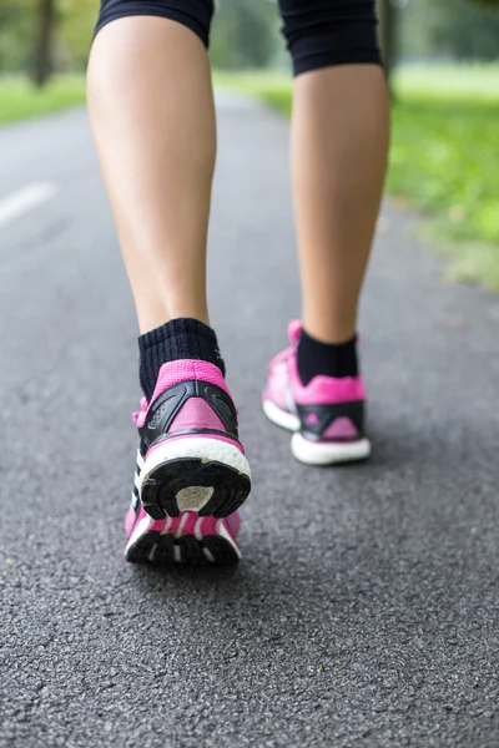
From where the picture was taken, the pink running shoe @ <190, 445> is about 40.6 inches away.
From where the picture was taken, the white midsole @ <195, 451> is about 40.5 inches away.
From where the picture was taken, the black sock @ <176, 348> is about 43.0 inches away.
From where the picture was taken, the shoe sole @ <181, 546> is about 44.8 inches away.
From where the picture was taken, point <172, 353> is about 43.0 inches away.
